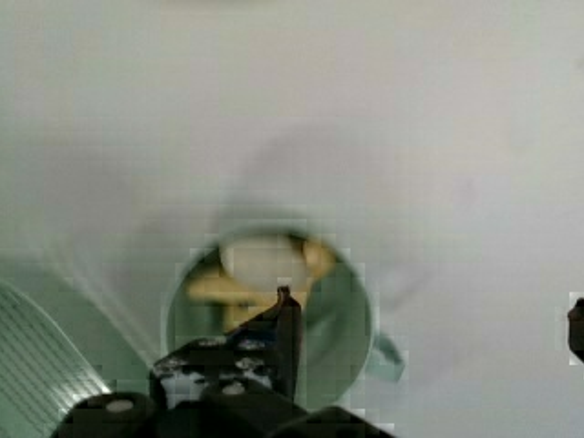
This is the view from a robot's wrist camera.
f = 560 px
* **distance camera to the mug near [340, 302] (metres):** 0.357
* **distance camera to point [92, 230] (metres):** 0.382
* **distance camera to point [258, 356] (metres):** 0.120
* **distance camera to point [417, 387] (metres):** 0.366
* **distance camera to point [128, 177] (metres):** 0.380
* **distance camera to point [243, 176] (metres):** 0.375
